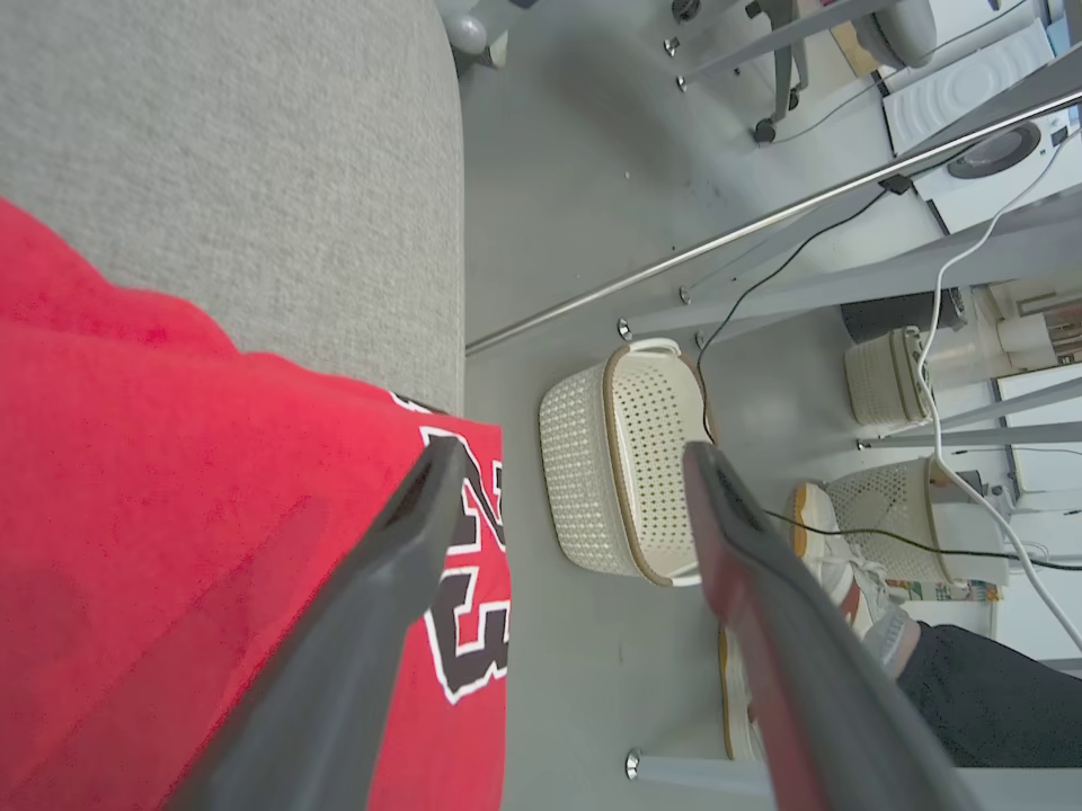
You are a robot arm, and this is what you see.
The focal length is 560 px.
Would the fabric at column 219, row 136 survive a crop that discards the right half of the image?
Yes
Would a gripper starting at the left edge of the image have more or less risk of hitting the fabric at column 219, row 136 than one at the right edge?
More
